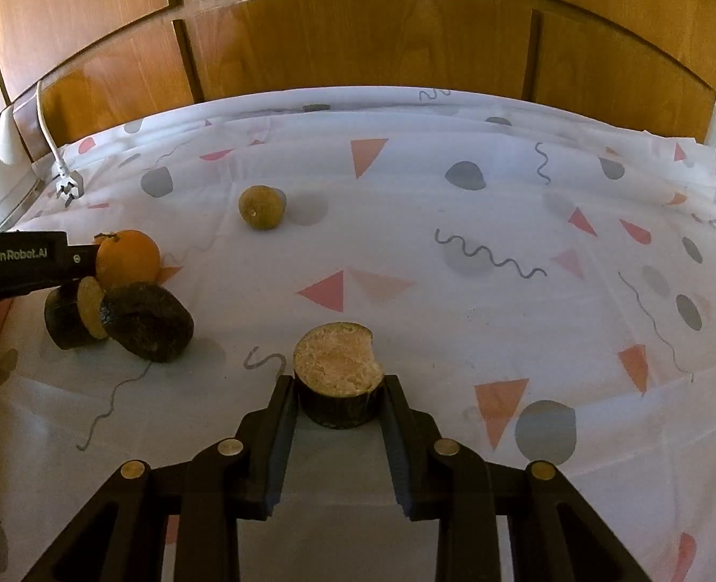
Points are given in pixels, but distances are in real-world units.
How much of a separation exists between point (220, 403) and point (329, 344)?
5.3cm

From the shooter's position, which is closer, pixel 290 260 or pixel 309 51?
pixel 290 260

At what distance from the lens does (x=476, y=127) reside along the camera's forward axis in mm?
264

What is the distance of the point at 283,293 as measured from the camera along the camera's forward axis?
6.17 inches

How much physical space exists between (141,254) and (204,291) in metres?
0.042

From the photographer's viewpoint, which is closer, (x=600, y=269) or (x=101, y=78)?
(x=600, y=269)

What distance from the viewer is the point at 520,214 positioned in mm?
193

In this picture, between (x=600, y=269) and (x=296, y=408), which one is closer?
(x=296, y=408)

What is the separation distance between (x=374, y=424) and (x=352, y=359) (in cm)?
2.8

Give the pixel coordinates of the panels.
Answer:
(344, 4)

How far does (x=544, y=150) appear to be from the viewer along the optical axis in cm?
20.2

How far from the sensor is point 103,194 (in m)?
0.213

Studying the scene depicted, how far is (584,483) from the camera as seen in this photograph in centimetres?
9.1

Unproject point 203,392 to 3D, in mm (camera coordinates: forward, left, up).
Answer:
(122, 64, -43)

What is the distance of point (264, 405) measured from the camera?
0.120 metres

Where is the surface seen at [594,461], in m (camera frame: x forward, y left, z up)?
(0.096, -0.099, -0.069)

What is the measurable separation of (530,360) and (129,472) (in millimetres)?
151

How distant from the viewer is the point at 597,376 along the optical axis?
0.396 feet
